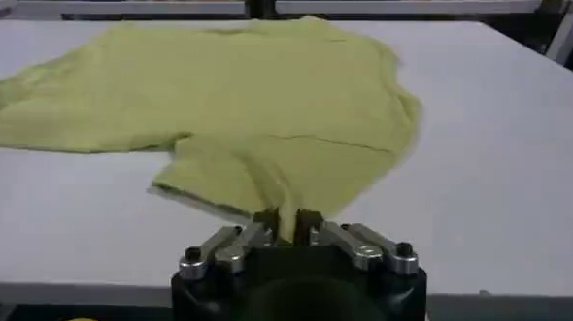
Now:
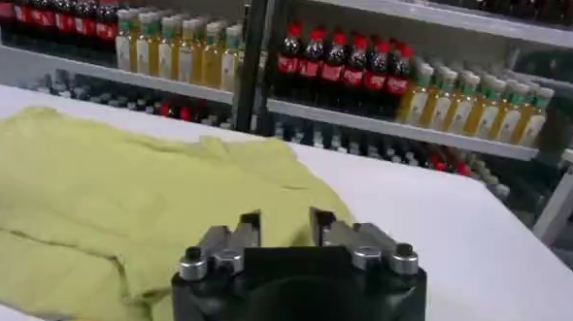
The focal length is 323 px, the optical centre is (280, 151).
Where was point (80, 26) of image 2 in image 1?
out of view
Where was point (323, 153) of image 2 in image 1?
[343, 25]
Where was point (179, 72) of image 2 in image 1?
out of view
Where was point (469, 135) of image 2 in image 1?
out of view
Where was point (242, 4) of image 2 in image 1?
out of view
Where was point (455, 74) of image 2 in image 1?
out of view
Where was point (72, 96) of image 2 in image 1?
hidden
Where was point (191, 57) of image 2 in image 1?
out of view
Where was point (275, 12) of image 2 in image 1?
out of view
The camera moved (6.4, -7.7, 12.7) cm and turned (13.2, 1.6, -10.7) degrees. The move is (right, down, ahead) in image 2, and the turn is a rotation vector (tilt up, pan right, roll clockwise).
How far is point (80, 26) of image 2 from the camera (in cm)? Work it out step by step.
In image 1: out of view, so can't triangulate
Estimated depth ≈ 104.1 cm
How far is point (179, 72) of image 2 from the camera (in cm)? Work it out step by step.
In image 1: out of view, so can't triangulate
Estimated depth ≈ 106.1 cm
